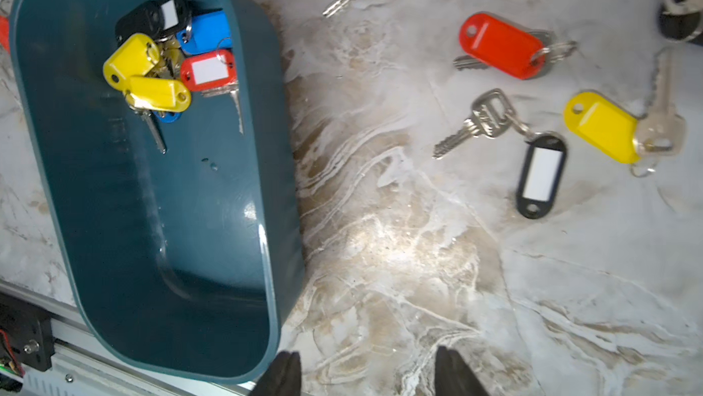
Input: If the box drawn around the red-tagged key seen at (x=494, y=42) is expanded until it covers the blue-tagged key seen at (x=206, y=38) too, which vertical edge of the box stays where it was, the left or right one?
Output: right
Input: If the camera were level and pointing due south, would the blue-tagged key seen at (x=206, y=38) be toward the east or west?
Output: east
